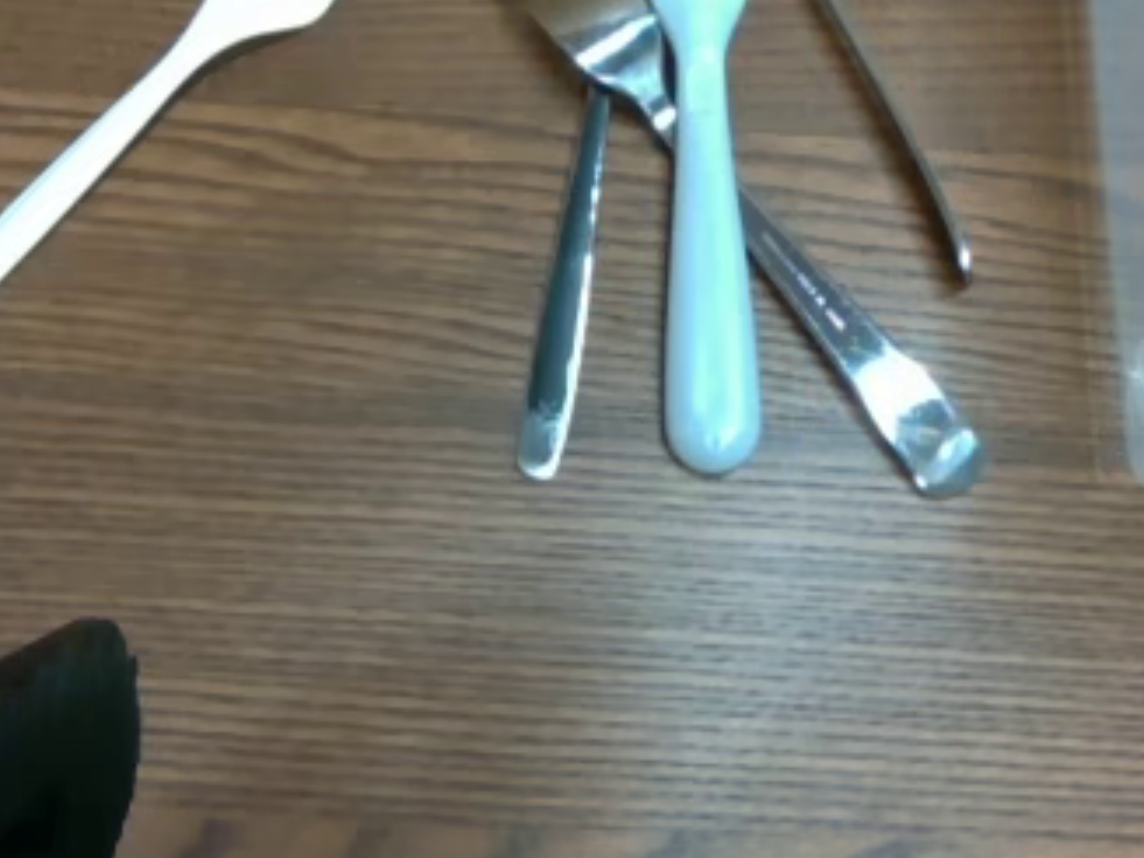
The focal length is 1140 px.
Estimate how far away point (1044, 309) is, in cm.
28.6
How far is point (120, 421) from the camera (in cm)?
25.4
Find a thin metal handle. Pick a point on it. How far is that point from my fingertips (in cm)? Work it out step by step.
Where the fingertips would meet: at (683, 678), depth: about 9.5 cm
Thin metal handle: at (558, 358), depth: about 26.8 cm
Ahead = object depth - fingertip depth = 26.8 - 9.5 = 17.3 cm
Right of the fingertips: about -3.1 cm
Down from the fingertips: about -1.4 cm
Total distance = sqrt(ahead^2 + right^2 + down^2) = sqrt(17.3^2 + (-3.1)^2 + (-1.4)^2) = 17.6 cm
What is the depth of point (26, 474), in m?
0.248
